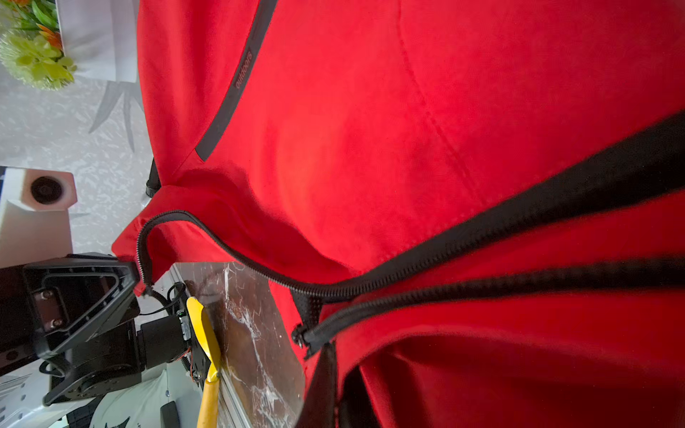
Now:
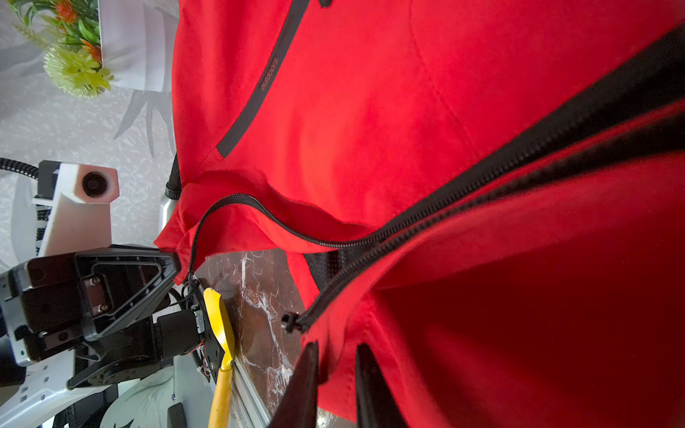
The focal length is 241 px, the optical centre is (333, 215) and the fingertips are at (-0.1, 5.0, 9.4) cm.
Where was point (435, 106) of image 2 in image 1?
[430, 137]
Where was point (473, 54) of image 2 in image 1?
[475, 78]
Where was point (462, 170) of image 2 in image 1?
[465, 218]
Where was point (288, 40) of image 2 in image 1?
[262, 32]
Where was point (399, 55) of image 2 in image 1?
[386, 66]
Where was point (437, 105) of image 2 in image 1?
[433, 135]
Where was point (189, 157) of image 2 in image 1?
[165, 158]
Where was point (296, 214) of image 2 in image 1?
[272, 232]
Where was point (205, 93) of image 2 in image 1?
[172, 92]
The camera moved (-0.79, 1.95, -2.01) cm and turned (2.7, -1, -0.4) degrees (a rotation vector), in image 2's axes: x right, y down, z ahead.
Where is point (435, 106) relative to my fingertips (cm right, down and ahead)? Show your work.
Same point in image 1: (430, 137)
Lens distortion: small
With the camera's turn undone = (430, 137) rotated by (-2.7, 1, 0.4) degrees = (434, 150)
Disparity in y = 150 - 106 = 44 px
Pixels from centre = 150 - 215 = -65 px
Depth = (focal length · move down - pixels from centre · move ahead) / disparity = (241 · 1.95 - (-65) · (-2.01)) / 44 = (469.95 - 130.65) / 44 = 339.3 / 44 = 7.7 cm
Right of the camera ≈ 3.3 cm
Down from the camera ≈ -3.3 cm
Offset = (right, down, depth) - fingertips = (3.3, -3.3, 7.7) - (-0.1, 5.0, 9.4) = (3.4, -8.3, -1.7) cm
If I closed now, would that point be between the fingertips? no
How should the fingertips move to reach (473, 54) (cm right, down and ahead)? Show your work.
Same point in image 1: (475, 78)
Lens distortion: small, but non-square pixels can throw off triangulation
Estimated depth ≈ 7.6 cm
Right of the camera ≈ 4.4 cm
Down from the camera ≈ -4.8 cm
Offset = (right, down, depth) - fingertips = (4.4, -4.8, 7.6) - (-0.1, 5.0, 9.4) = (4.5, -9.8, -1.8) cm
If I closed now, would that point be between the fingertips? no
